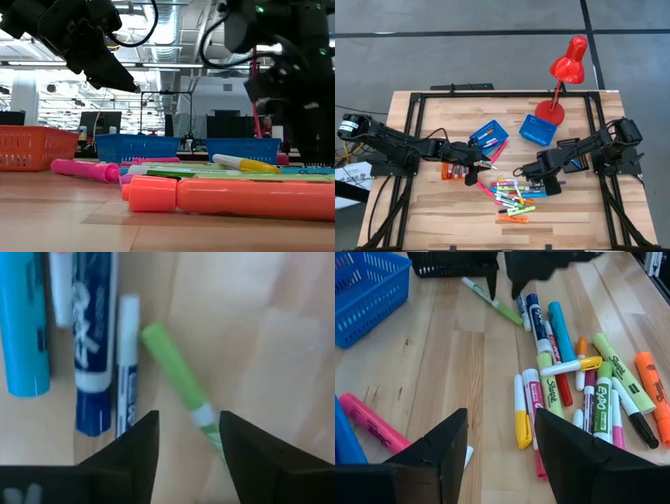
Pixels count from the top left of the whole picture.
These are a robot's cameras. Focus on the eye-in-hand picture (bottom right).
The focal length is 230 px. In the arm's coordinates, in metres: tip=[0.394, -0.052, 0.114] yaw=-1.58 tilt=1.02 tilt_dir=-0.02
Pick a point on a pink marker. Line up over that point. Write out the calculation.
Pink marker: at (372, 424)
Spot straight below the gripper: (491, 485)
Offset right in the image ≈ -0.113 m
Offset up in the image ≈ 0.048 m
Image right, in the arm's axes = (cos(yaw), sin(yaw)) = (cos(-1.58), sin(-1.58)) = (-0.009, -1.000)
Image up, in the arm's axes = (-sin(yaw), cos(yaw)) = (1.000, -0.009)
Move = offset right * image right + offset up * image up = -0.113 * (-0.009, -1.000) + 0.048 * (1.000, -0.009) = (0.049, 0.113) m
Goal = tip + move = (0.394, -0.052) + (0.049, 0.113) = (0.443, 0.061) m
Distance to move = sqrt(0.049^2 + 0.113^2) = 0.123 m
Lined up to begin with (within 0.02 m)? 0.123 >= 0.02, so no
